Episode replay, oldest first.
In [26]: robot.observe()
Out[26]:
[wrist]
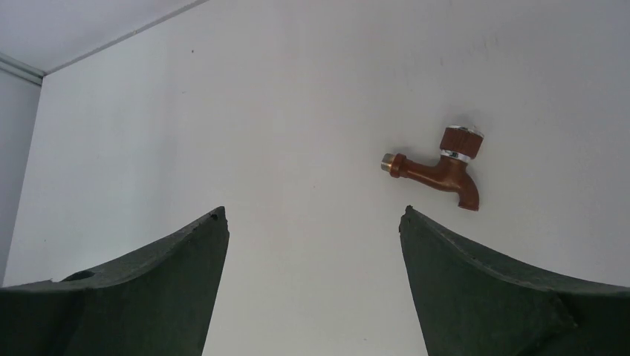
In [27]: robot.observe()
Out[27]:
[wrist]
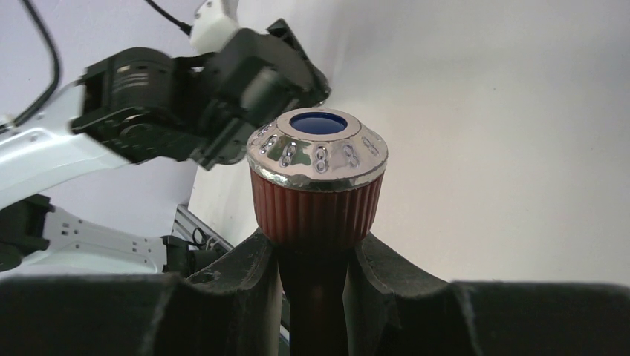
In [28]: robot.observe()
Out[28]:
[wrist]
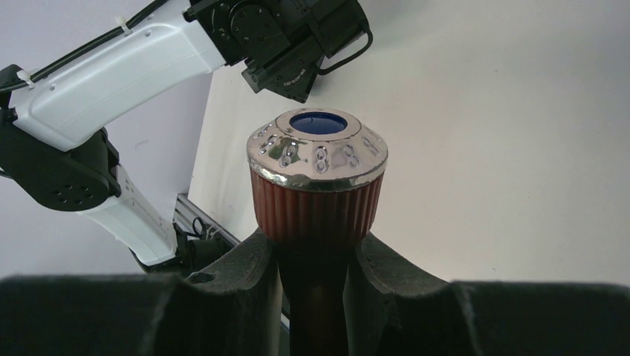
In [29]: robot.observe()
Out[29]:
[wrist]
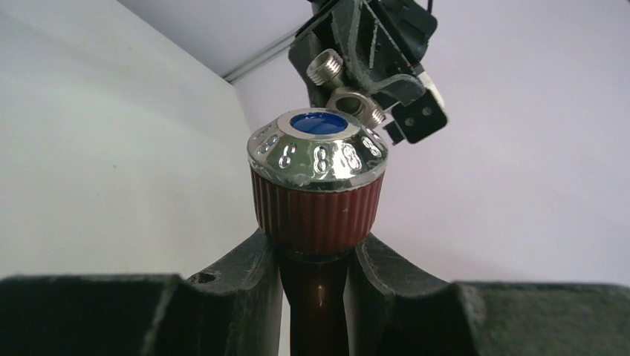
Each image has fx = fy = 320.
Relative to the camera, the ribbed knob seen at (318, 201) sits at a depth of 8 cm.
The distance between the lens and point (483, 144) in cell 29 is 76 cm.
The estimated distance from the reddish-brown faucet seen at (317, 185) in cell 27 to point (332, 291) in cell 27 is 4 cm.
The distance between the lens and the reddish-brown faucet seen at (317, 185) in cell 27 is 8 cm.
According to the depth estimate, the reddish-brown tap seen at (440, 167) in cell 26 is 33 cm from the camera.
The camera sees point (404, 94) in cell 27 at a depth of 39 cm.
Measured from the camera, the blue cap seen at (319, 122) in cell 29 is 9 cm away.
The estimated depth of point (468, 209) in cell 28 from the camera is 30 cm.
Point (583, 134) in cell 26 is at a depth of 31 cm.
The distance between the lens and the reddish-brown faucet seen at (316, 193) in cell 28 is 8 cm.
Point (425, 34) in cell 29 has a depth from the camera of 33 cm.
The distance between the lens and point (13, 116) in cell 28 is 27 cm.
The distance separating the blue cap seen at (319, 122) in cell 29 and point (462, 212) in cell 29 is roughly 75 cm.
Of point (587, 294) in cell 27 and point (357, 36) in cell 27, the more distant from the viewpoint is point (357, 36) in cell 27.
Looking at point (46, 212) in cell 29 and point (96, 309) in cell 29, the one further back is point (46, 212) in cell 29.
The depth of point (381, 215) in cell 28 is 38 cm.
